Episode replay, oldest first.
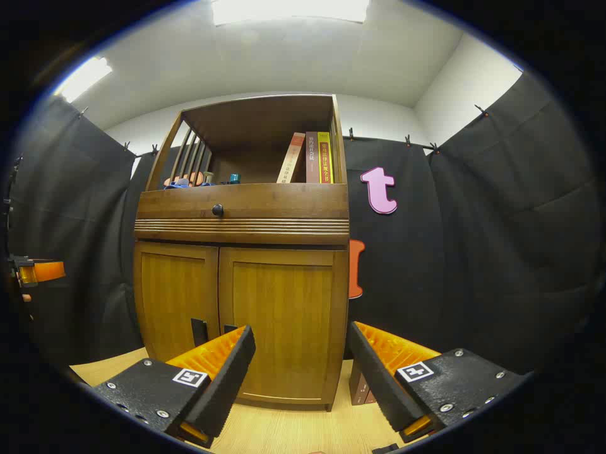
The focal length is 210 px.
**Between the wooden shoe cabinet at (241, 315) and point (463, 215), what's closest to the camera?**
wooden shoe cabinet at (241, 315)

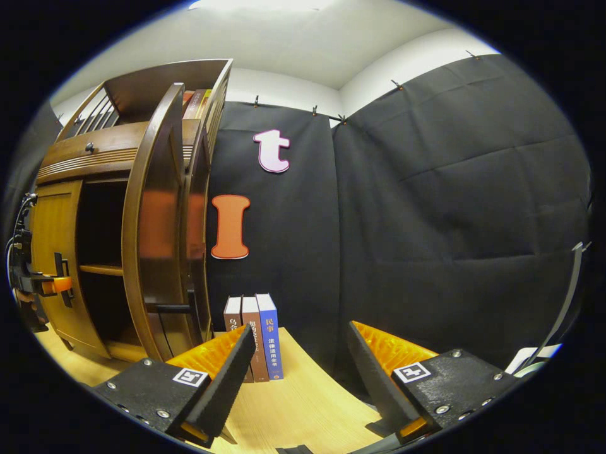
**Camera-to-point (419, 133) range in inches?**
26.8

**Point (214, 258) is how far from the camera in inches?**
33.5

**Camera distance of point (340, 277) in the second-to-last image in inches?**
16.1

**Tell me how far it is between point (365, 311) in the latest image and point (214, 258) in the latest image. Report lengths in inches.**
30.3

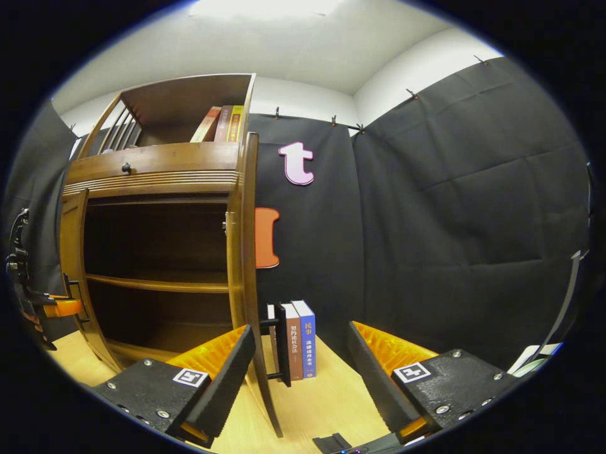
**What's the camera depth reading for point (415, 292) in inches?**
30.3

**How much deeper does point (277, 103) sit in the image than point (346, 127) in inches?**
22.0

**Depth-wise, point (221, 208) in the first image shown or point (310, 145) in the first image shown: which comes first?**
point (221, 208) in the first image shown

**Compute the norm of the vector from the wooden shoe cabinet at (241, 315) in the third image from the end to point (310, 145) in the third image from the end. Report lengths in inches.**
25.2

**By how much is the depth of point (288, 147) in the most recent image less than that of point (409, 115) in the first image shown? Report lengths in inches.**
32.1

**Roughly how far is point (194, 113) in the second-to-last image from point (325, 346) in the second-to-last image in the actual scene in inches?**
54.5

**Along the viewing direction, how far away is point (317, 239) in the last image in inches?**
41.3

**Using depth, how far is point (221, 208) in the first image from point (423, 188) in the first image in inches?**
43.4

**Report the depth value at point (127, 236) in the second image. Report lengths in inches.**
3.4

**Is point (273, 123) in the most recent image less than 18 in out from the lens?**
No

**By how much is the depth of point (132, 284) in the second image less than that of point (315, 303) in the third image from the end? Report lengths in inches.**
12.5

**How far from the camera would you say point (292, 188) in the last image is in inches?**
41.8

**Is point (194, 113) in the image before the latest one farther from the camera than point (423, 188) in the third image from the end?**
No

